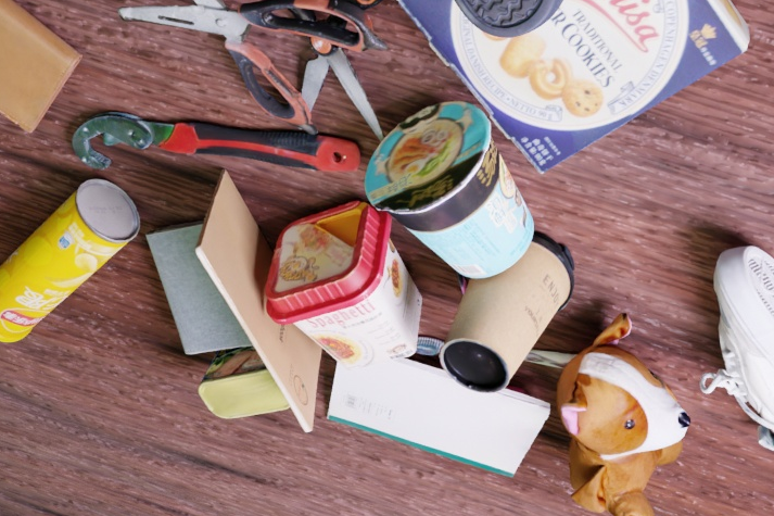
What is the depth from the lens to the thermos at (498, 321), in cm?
85.2
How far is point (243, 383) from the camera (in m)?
0.970
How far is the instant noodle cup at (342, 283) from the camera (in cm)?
90.0
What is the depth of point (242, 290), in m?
0.895
